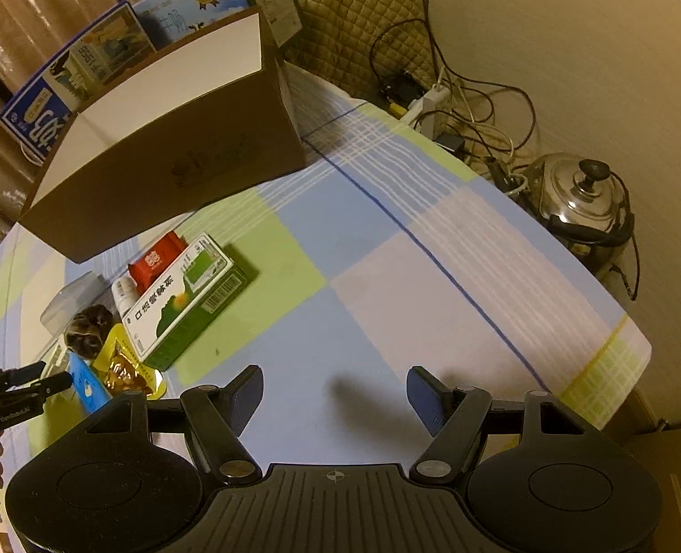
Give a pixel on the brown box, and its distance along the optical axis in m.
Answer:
(165,161), 0.270 m

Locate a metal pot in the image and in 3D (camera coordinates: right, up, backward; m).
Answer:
(582, 197), at (0.372, 0.127, -0.409)

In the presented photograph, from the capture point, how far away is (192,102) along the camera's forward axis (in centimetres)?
22.7

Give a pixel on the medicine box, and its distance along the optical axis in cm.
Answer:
[183,295], 25.0 cm

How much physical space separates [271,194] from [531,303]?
25.2 centimetres

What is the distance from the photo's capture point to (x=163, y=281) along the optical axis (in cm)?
26.3

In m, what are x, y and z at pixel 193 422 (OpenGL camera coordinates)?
(-0.036, -0.036, -0.072)

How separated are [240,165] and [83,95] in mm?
386

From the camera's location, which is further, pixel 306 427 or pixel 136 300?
pixel 136 300

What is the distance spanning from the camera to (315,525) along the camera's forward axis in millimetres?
42

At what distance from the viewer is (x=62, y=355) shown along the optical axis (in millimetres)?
266

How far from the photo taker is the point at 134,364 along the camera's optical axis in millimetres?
250

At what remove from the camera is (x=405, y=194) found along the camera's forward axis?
0.282m

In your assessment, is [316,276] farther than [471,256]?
Yes

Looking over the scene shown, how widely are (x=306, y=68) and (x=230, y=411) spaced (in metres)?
0.745

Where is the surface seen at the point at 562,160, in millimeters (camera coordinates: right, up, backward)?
(368, 197, -445)

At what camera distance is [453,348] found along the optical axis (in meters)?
0.214

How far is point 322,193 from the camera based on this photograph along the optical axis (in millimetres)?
305

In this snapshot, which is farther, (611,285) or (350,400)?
(611,285)

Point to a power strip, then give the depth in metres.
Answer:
(434, 99), 0.588 metres

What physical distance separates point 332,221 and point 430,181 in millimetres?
95
